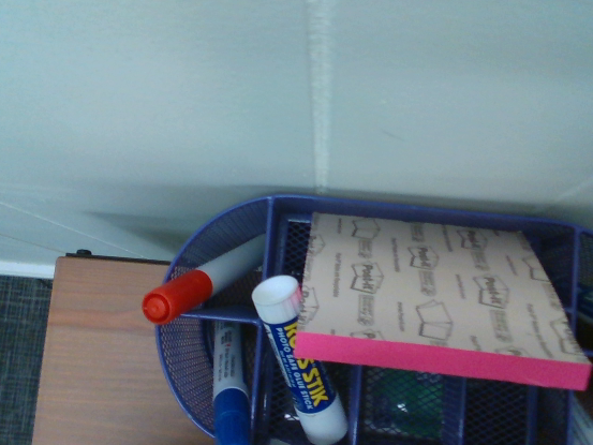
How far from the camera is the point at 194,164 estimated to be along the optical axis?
0.251 meters

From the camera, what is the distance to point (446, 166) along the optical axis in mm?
218

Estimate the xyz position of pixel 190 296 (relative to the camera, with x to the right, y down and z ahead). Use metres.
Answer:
(-0.041, 0.029, 0.253)

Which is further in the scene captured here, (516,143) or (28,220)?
(28,220)

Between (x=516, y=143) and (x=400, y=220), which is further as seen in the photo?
(x=400, y=220)

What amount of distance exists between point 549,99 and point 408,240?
0.126 metres

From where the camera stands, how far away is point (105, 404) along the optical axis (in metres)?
0.349

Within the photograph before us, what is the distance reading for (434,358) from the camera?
0.700ft

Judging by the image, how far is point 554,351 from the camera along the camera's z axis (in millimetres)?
217

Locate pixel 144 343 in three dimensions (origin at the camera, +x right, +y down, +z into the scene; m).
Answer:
(-0.082, 0.065, 0.352)

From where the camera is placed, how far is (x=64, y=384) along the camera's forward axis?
1.151 feet

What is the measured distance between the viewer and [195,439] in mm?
346

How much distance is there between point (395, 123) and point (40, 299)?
88.5cm

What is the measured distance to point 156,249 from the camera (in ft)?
1.709

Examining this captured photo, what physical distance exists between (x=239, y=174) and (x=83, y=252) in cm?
15.5

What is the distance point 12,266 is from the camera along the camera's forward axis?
91.9 cm

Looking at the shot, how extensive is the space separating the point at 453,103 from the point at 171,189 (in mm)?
168

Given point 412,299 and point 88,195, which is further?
point 88,195

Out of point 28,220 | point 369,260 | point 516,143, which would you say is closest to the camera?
point 516,143

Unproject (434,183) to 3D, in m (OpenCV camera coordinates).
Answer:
(0.051, -0.014, 0.240)

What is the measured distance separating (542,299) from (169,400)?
7.90 inches

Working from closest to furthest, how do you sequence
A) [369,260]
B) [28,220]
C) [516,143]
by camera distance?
[516,143], [369,260], [28,220]

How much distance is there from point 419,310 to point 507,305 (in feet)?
0.112
